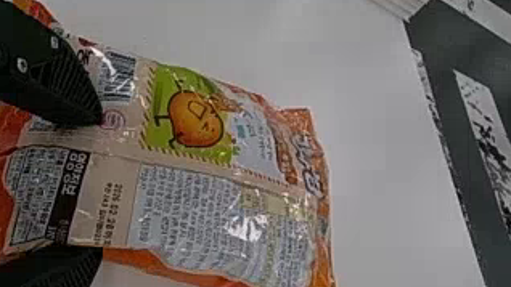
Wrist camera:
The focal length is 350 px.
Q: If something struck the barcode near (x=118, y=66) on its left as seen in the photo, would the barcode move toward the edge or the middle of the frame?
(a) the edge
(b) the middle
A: b
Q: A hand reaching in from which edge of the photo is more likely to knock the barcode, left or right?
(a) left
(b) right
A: a
